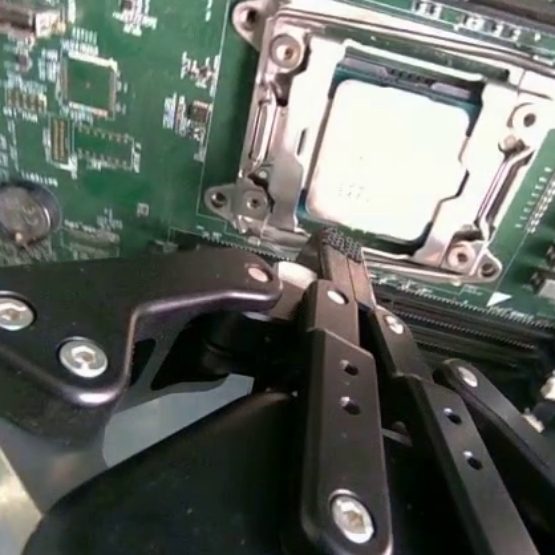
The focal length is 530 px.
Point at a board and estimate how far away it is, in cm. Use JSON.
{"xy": [114, 101], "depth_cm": 16.2}
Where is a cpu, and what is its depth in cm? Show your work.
Pixel: (391, 161)
Edge pixels: (321, 143), (462, 184)
Size in pixels = √((462 - 321)² + (184 - 143)²) = 147 px
Real size ≈ 4.4 cm
Distance = focal length × real size / size in pixels = 530 × 4.4 / 147 = 15.9 cm
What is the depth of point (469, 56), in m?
0.141
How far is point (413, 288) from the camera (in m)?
0.187
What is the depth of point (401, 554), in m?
0.070
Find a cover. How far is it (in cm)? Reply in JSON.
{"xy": [274, 129], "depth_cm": 15.4}
